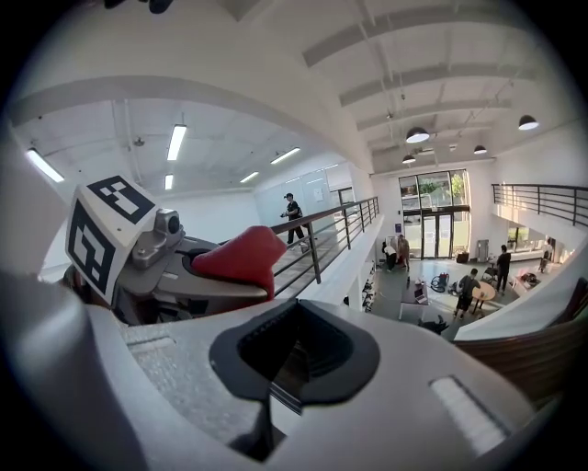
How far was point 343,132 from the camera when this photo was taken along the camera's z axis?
8.356 ft

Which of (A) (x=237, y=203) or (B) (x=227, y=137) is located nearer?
(B) (x=227, y=137)

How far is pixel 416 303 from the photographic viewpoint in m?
2.841

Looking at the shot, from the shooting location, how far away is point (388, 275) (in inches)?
211.02

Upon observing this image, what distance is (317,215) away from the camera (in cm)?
169.6

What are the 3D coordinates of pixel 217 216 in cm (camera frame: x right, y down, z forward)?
(-353.9, -67.6, 549.6)

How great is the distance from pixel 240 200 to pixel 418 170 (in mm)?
8351

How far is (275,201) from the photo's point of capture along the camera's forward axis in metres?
5.963

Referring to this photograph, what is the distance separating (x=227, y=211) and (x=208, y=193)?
44.64 inches

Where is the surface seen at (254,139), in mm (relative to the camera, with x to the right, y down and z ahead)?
(-1393, -2888, 3737)

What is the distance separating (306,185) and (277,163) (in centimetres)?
171.1

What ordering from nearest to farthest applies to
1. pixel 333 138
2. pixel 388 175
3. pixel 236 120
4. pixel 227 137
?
pixel 333 138
pixel 236 120
pixel 227 137
pixel 388 175

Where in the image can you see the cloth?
(239, 258)

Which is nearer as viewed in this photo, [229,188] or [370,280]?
[370,280]

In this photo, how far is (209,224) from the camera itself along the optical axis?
17.218 ft

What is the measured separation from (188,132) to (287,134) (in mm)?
2800

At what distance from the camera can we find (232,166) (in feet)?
17.053

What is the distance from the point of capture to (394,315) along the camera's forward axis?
3297mm
